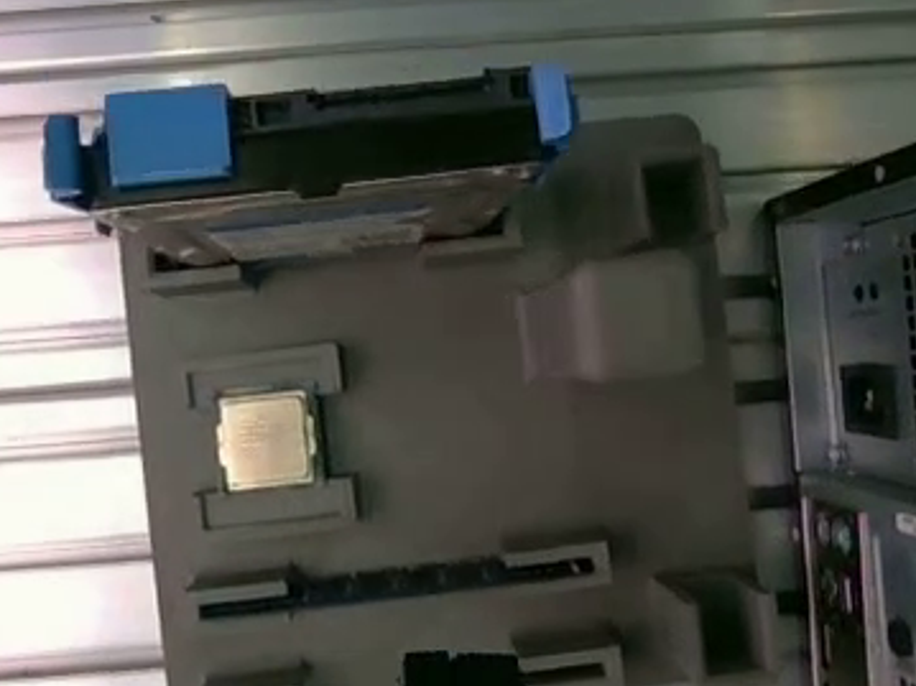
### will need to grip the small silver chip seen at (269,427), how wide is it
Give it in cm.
Approximately 3.4cm

